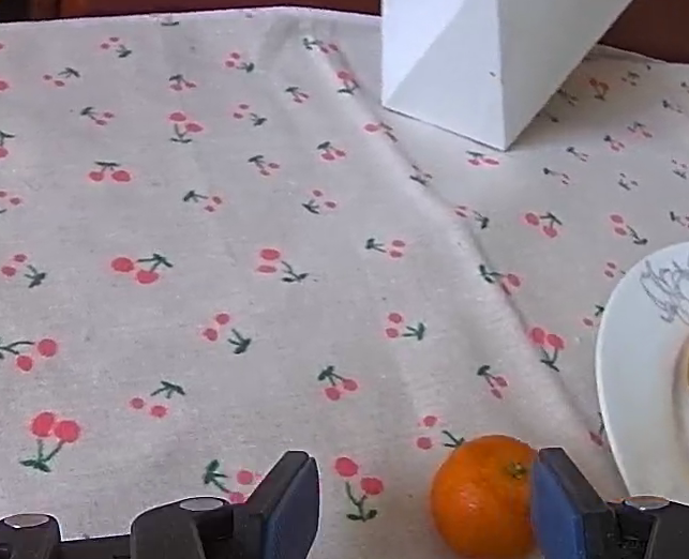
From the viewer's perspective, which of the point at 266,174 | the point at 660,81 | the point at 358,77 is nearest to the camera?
the point at 266,174

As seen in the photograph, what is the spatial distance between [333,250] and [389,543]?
0.10 metres

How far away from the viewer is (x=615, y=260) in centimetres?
29.4

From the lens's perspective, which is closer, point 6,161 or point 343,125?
point 6,161

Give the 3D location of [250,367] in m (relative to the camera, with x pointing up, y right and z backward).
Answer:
(-0.024, -0.025, -0.214)

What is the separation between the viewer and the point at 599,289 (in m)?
0.28

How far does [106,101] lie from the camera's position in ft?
0.94

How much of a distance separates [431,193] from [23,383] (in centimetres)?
15.9

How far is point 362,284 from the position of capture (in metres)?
0.25

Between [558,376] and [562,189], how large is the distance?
10.9 centimetres

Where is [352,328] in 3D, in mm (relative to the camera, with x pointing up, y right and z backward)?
(-14, 2, -234)

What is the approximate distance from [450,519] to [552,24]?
0.20 meters

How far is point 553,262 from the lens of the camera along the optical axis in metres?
0.28

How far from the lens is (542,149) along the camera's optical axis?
34.6 centimetres

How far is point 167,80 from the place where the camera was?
30.7 centimetres

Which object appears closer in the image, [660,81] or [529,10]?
[529,10]

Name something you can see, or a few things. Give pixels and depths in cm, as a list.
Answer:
- orange (483, 498): 17.6 cm
- cloth-covered counter (1, 232): 22.3 cm

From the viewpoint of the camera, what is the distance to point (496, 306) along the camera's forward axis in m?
0.25
